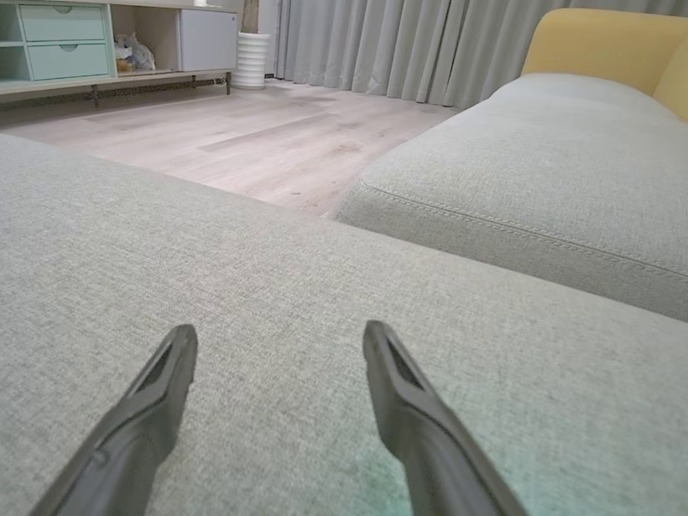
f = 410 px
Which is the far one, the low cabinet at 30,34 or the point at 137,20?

The farther one is the point at 137,20.

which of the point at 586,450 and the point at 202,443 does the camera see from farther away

The point at 586,450 is farther.

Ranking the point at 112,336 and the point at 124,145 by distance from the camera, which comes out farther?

The point at 124,145 is farther.

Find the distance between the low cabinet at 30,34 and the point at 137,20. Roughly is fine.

Estimated: 0.92 m.

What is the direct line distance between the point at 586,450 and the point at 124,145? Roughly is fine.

I'd say 1.83 m.

